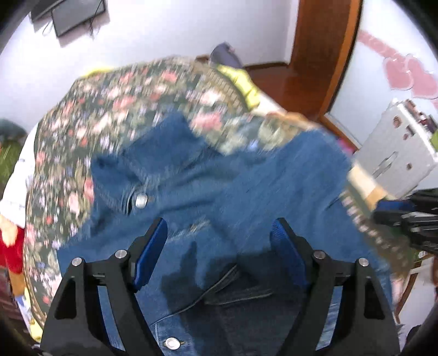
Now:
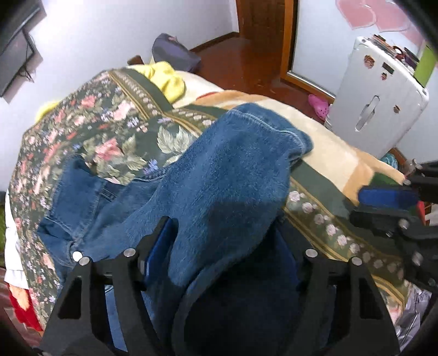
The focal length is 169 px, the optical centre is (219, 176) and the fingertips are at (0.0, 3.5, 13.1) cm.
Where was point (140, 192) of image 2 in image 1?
[246, 160]
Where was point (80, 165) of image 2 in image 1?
[184, 121]
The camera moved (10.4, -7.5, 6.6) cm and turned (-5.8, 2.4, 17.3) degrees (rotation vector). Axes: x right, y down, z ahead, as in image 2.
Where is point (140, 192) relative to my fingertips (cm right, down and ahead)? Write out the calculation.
Match in image 1: (246, 160)
Lens distortion: too large to triangulate
Depth ≈ 17.2 cm
Right of the camera ≈ -8.7 cm
Down from the camera ≈ 1.7 cm
From the fingertips = (right, down, depth) − fingertips = (-8.7, 1.7, 17.2) − (0.0, 3.5, 13.1) = (-8.7, -1.8, 4.1) cm
If I closed now, would that point be between the fingertips? no
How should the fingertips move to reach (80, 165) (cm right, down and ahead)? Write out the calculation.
Match in image 1: (184, 121)
Lens distortion: too large to triangulate
Depth ≈ 17.4 cm
Right of the camera ≈ -19.3 cm
Down from the camera ≈ -1.5 cm
From the fingertips = (right, down, depth) − fingertips = (-19.3, -1.5, 17.4) − (0.0, 3.5, 13.1) = (-19.3, -5.0, 4.3) cm
If I closed now, would that point be between the fingertips? no
